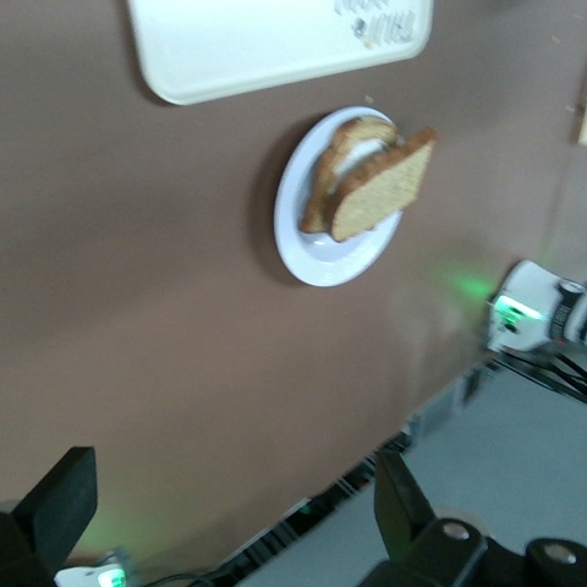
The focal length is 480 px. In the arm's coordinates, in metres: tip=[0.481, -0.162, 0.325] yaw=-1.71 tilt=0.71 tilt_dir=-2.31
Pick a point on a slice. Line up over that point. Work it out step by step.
Slice: pixel (383, 186)
Spot straight below the gripper: (29, 234)
Error right in the picture: about 0.359 m
Error up in the picture: about 0.000 m
Picture right, in the arm's axes = (cos(yaw), sin(yaw)) = (cos(-1.71), sin(-1.71)) = (-0.139, -0.990)
Picture up, in the arm's axes = (-sin(yaw), cos(yaw)) = (0.990, -0.139)
Move = error right * picture right + error up * picture up = 0.359 * (-0.139, -0.990) + 0.000 * (0.990, -0.139) = (-0.050, -0.355) m
Target = tip + move = (0.481, -0.162) + (-0.050, -0.355) = (0.431, -0.517) m
Length of the move = sqrt((-0.050)^2 + (-0.355)^2) = 0.359 m
Lined up before the move (within 0.02 m)? 0.359 >= 0.02, so no
